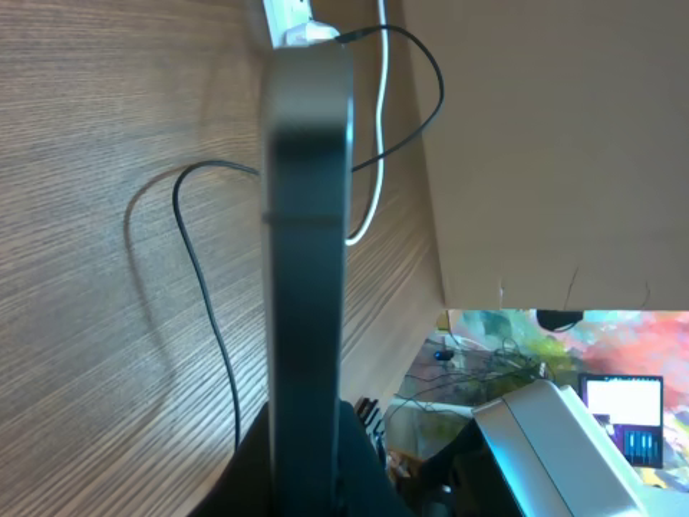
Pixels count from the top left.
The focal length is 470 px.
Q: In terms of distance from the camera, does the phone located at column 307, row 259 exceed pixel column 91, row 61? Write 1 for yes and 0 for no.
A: 0
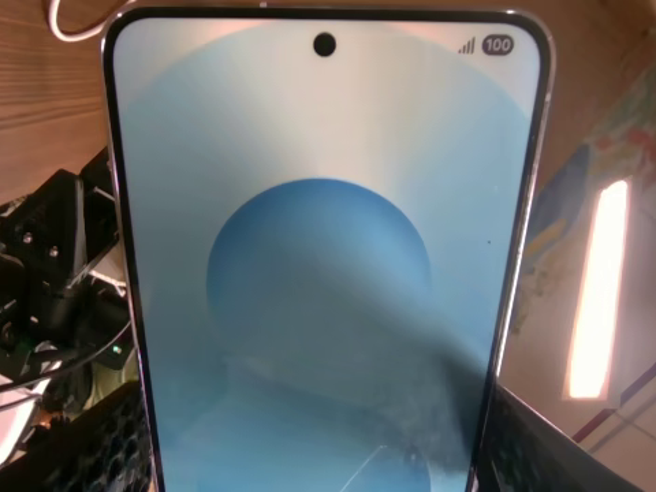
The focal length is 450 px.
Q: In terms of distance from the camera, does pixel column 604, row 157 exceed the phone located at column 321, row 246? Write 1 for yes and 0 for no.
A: 1
